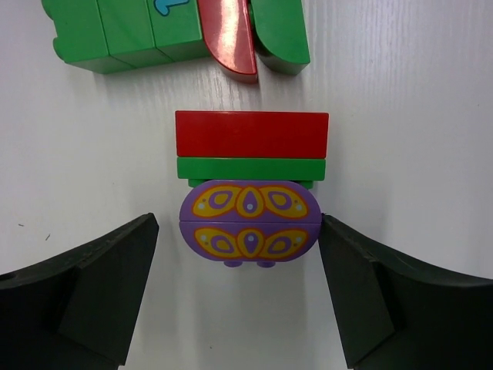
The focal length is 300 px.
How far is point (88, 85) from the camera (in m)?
0.15
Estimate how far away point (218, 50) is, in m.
0.12
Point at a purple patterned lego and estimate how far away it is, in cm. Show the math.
Location: (250, 222)
Opposite edges: (179, 223), (320, 223)
Span in pixels = 320 - 179 = 141 px
True span ≈ 6.0 cm
Depth = focal length * true span / span in pixels = 300 * 6.0 / 141 = 12.8 cm
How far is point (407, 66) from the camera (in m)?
0.15
